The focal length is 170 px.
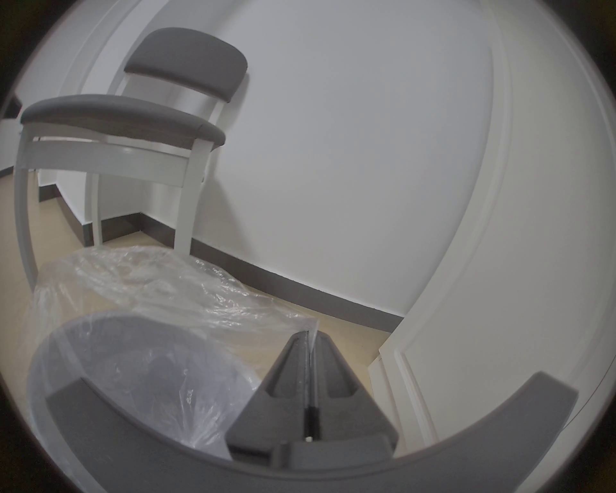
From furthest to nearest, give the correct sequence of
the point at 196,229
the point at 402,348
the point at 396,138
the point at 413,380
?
1. the point at 196,229
2. the point at 396,138
3. the point at 402,348
4. the point at 413,380

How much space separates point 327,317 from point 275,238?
0.353 metres

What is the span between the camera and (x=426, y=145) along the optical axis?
0.417 metres

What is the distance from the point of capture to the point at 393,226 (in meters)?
0.506

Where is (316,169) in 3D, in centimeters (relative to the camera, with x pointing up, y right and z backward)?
(23.1, 2.3, -47.3)

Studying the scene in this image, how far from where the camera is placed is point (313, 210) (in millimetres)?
511

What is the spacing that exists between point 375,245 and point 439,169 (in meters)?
0.342

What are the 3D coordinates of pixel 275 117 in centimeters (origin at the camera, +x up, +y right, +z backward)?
(39.7, -10.3, -43.1)

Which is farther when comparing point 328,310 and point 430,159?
point 328,310

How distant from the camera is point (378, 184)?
1.548ft

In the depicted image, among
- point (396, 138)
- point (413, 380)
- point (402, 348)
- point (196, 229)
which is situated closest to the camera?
point (413, 380)

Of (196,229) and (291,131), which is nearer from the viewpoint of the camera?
(291,131)

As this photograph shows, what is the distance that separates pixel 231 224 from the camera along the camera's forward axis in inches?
21.35

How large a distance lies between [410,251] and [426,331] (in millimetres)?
313

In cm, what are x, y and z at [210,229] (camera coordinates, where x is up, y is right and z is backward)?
(5.9, -36.0, -55.2)

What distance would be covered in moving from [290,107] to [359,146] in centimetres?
24.6

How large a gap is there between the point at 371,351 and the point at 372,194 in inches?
20.74

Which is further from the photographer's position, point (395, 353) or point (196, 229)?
point (196, 229)

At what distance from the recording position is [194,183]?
190 mm

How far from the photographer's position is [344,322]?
60.9 cm

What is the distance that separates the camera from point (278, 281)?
585 mm

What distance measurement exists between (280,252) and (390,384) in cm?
49.4

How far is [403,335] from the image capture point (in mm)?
339
